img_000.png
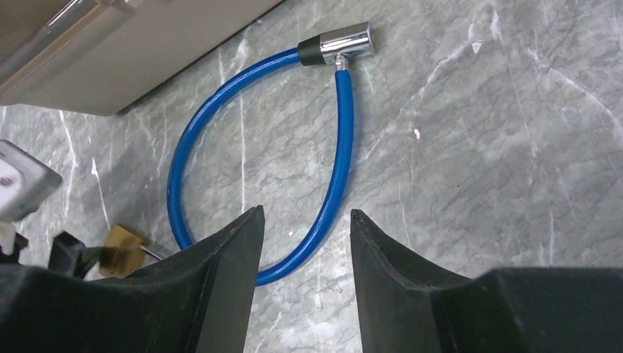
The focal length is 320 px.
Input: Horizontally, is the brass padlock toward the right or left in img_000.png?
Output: left
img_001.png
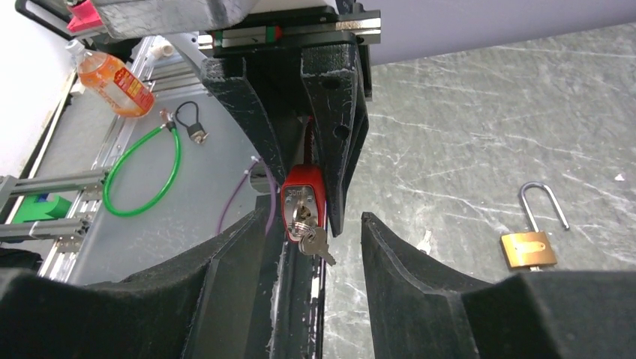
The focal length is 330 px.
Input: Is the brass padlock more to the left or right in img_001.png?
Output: right
